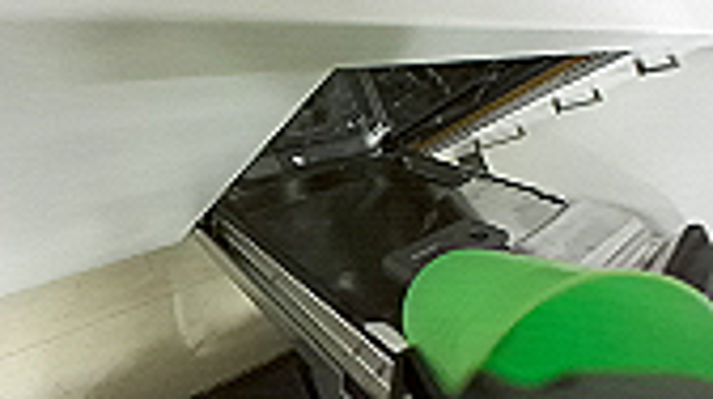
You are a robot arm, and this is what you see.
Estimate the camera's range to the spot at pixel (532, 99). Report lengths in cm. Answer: 75.5 centimeters
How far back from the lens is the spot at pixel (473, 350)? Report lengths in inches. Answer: 5.6 inches
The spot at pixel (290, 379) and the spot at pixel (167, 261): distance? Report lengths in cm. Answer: 40.4 centimeters
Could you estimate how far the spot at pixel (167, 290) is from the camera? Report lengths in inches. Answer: 34.8 inches
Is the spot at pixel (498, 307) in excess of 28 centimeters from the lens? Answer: nope
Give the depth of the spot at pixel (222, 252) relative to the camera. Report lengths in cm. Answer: 63.7 centimeters
